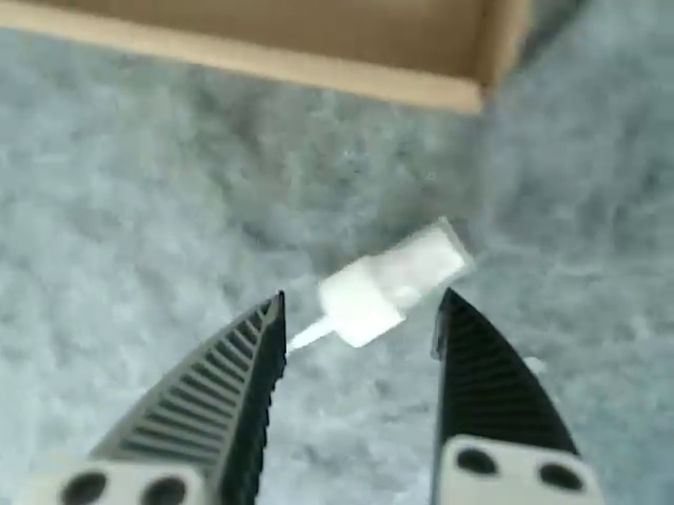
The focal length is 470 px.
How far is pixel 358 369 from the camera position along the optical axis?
0.156 m

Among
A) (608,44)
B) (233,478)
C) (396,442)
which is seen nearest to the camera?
(233,478)

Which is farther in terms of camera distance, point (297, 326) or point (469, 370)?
point (297, 326)

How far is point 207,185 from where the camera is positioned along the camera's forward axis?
5.83 inches

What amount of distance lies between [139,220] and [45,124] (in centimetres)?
4.1

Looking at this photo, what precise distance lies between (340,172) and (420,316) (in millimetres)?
51

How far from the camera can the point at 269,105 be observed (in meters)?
0.137

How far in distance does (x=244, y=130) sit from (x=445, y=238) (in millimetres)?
67

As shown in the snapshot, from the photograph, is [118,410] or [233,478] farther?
[118,410]

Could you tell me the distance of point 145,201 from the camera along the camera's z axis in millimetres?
154

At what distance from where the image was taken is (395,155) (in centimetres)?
13.5

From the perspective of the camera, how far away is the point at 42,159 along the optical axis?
0.511ft

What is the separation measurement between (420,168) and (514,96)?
31mm

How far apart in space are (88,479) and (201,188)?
95 millimetres

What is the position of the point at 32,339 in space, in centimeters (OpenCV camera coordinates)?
(-11.4, 3.1, 17.8)

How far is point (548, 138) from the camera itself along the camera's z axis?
13.0cm

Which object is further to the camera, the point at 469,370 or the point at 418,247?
the point at 418,247

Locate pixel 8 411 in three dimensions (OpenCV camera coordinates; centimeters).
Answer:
(-13.1, 6.2, 19.0)

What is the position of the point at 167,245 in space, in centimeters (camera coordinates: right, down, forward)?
(-5.6, -0.4, 15.8)

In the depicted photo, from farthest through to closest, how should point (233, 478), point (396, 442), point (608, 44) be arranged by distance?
point (396, 442) → point (608, 44) → point (233, 478)

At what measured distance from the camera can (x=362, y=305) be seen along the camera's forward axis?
5.40 inches

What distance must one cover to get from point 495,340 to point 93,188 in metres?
0.132

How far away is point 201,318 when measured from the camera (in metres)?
0.163
